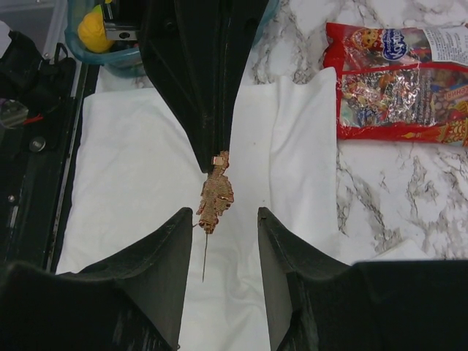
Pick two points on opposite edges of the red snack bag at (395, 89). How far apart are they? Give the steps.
Real size: about 17.1 cm
Opposite edges: (394, 140), (397, 29)
Apparent size = sqrt((397 - 394)^2 + (140 - 29)^2) = 111 px
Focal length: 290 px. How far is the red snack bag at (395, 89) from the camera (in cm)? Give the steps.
Depth = focal length * real size / apparent size = 290 * 17.1 / 111 = 44.7 cm
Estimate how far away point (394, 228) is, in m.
0.398
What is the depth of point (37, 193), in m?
0.477
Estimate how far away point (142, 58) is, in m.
0.171
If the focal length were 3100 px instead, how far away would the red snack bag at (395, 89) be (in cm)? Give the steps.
Depth = focal length * real size / apparent size = 3100 * 17.1 / 111 = 477.6 cm
